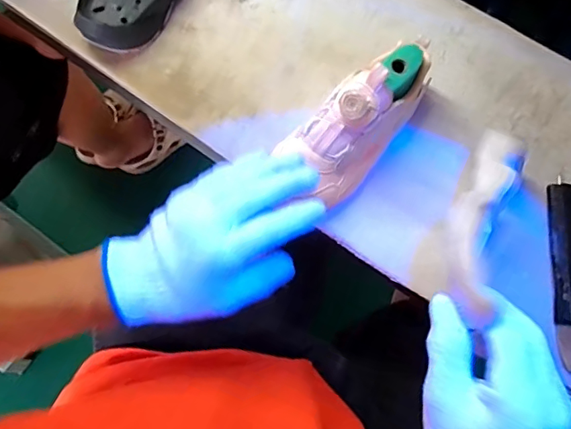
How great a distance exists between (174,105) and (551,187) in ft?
1.255

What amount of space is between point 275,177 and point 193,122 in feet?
0.475

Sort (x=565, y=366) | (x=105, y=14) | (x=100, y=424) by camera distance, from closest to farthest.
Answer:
(x=100, y=424) < (x=565, y=366) < (x=105, y=14)

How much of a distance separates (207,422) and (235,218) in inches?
6.67

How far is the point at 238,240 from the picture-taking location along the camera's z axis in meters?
0.396

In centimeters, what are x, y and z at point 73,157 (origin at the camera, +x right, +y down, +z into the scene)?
(-51.9, -14.7, 129.6)

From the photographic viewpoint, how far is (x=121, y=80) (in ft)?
1.734

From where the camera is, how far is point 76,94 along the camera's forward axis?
41.81 inches

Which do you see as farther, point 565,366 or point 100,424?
point 565,366

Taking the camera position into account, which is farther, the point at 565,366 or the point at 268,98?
the point at 268,98

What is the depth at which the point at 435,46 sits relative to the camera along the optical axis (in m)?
0.521

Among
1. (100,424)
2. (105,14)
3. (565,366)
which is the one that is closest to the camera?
(100,424)

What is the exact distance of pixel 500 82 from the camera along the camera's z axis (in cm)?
51.0

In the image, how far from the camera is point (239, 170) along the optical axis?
0.425m

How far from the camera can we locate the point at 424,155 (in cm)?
49.1

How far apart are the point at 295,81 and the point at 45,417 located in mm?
372

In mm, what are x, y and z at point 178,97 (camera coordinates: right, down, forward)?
(-108, -122, 525)

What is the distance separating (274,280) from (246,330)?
0.169 meters

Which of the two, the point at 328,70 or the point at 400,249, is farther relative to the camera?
the point at 328,70

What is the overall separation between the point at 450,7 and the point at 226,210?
0.349 metres

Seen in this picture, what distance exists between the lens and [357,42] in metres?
0.539

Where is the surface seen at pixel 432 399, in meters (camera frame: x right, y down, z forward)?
(0.102, 0.125, 0.343)

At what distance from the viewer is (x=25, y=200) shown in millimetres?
1276
